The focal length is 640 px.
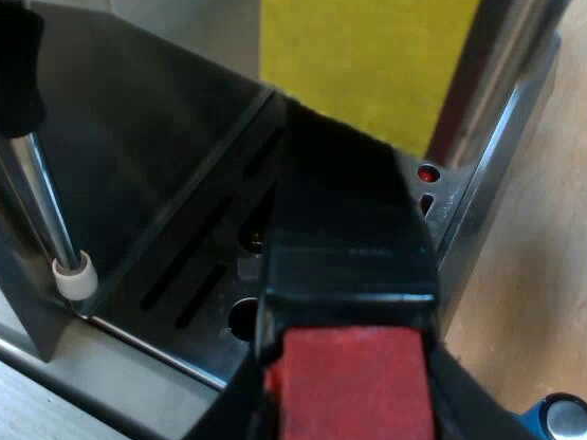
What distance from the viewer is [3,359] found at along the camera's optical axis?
241 mm

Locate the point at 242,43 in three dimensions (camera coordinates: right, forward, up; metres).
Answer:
(-0.007, 0.089, 0.024)

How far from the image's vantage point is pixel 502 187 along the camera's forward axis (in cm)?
33.1

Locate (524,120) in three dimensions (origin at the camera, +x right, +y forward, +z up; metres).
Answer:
(0.124, 0.346, 0.054)

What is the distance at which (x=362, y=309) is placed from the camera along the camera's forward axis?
88 millimetres

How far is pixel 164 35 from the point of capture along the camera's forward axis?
94mm

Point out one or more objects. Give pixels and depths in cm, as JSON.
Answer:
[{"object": "wooden counter", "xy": [563, 288], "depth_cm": 34.7}, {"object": "coffee machine", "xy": [170, 108], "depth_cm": 24.7}, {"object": "blue tamper", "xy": [568, 424], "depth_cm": 23.0}, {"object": "handle", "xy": [345, 224], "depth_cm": 9.9}, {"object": "steam pipe", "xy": [44, 214], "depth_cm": 19.4}, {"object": "slotted drip tray", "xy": [170, 326], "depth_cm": 25.0}]

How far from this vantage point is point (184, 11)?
90 mm

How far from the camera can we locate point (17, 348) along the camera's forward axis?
242 mm

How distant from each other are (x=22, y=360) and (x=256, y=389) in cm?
17.6

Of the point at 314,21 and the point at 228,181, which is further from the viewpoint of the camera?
the point at 228,181

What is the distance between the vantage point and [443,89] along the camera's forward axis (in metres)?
0.077

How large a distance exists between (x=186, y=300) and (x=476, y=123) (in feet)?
0.638

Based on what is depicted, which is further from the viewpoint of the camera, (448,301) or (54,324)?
(448,301)

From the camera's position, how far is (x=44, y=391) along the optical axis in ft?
0.765

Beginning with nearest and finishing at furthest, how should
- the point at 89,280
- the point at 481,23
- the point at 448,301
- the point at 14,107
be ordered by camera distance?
the point at 481,23, the point at 14,107, the point at 89,280, the point at 448,301

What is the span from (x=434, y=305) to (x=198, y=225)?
0.200 m

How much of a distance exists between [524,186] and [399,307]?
32.8 cm
